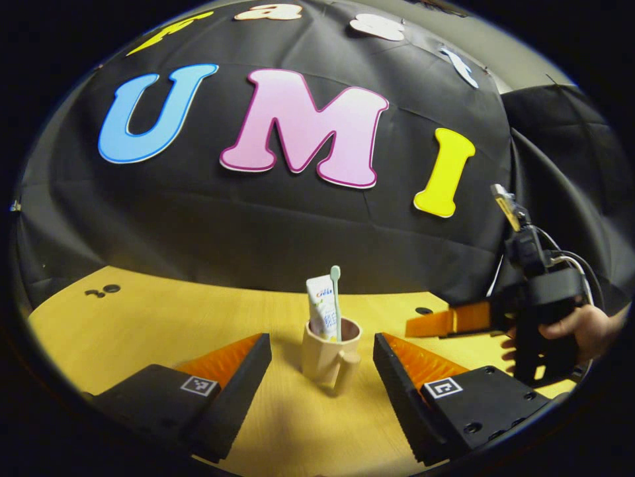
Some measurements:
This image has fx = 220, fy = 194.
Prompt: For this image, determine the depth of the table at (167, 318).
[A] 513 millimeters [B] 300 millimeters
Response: [B] 300 millimeters

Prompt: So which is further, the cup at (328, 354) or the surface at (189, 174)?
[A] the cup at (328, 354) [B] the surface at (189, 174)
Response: [B] the surface at (189, 174)

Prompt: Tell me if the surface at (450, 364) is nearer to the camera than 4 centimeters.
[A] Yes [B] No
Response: [B] No

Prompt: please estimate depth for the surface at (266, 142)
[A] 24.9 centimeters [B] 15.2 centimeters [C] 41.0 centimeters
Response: [C] 41.0 centimeters

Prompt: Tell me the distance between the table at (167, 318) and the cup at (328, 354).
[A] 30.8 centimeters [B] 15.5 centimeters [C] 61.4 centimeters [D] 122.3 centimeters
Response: [A] 30.8 centimeters

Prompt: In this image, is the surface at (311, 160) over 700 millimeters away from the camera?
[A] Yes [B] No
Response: [B] No

